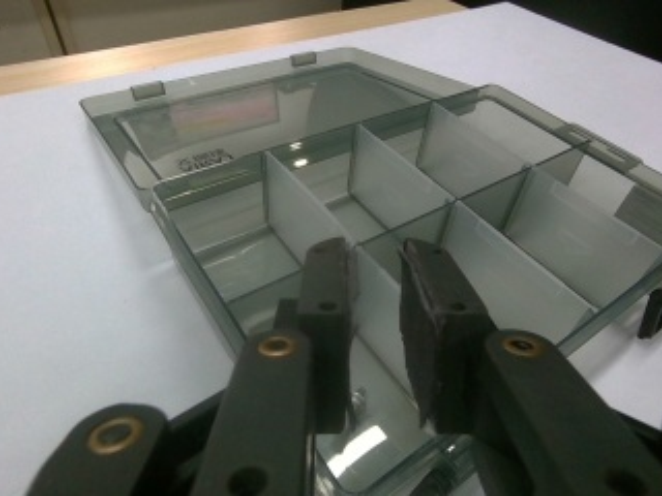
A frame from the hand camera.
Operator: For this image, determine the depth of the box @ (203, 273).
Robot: 5.4 inches
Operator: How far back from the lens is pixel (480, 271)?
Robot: 6.8 inches
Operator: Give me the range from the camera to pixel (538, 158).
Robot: 9.2 inches
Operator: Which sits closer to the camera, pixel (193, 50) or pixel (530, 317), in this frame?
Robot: pixel (530, 317)
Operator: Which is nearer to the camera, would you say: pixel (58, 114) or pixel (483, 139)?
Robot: pixel (483, 139)
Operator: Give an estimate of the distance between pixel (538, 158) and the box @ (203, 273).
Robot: 7.3 inches
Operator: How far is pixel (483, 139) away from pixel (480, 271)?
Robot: 2.8 inches
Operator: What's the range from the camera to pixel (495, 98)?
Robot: 9.8 inches
